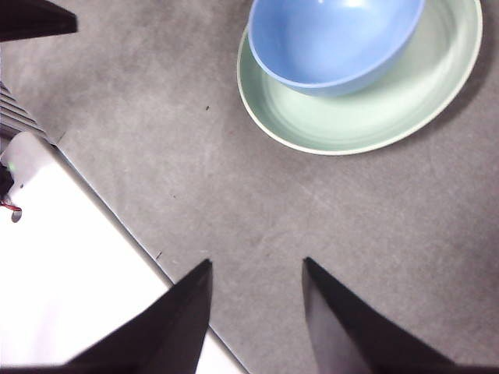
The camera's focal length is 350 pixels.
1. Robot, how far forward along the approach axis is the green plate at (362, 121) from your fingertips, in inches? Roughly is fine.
Close to 8 in.
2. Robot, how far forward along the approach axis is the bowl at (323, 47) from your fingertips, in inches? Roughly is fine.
Close to 10 in.
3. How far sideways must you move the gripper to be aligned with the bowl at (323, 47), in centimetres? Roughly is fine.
I'd say 6 cm to the right.
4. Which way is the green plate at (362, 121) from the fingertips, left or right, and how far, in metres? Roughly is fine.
Estimate: 0.09 m to the right.
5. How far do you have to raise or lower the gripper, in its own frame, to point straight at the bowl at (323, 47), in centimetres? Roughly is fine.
You'd move 7 cm up.
